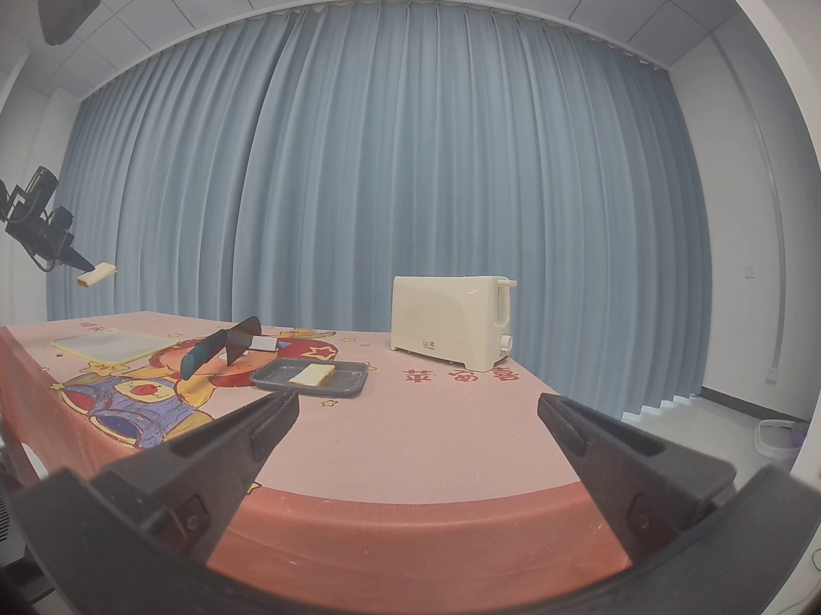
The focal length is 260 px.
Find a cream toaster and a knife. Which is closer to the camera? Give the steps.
Cream toaster: at (454, 319), depth ≈ 44.0 cm
Knife: at (238, 337), depth ≈ 38.9 cm
Compare the depths: 38.9 < 44.0
Closer to the camera: knife
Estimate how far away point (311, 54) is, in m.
1.231
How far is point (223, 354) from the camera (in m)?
0.399
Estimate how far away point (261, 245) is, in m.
1.218
